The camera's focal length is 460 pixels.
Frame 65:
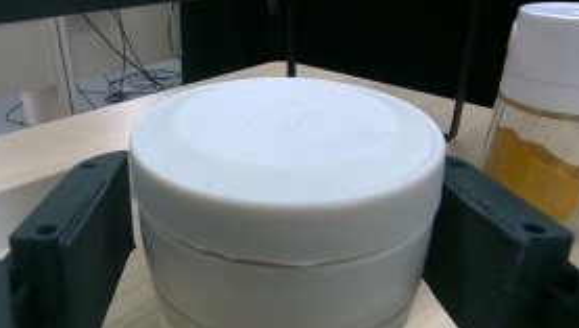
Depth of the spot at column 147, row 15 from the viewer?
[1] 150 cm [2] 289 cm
[1]

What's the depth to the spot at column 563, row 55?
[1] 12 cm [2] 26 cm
[2]

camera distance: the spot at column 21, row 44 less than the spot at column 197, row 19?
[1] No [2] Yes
[2]

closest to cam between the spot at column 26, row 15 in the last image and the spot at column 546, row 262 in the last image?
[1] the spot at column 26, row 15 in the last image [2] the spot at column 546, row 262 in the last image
[2]

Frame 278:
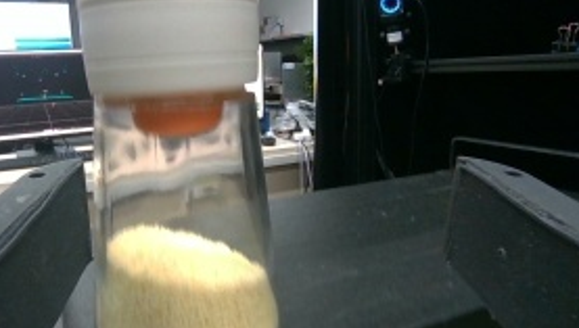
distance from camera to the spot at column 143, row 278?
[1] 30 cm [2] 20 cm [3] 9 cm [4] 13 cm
[4]

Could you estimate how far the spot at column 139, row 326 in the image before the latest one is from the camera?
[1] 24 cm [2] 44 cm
[1]

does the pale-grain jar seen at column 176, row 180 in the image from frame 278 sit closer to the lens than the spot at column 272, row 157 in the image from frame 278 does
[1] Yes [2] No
[1]

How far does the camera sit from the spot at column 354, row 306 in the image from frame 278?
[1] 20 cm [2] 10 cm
[1]

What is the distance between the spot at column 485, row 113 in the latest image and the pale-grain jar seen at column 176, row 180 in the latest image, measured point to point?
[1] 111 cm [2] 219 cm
[1]

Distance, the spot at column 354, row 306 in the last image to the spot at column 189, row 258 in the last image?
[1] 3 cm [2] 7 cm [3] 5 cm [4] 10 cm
[4]

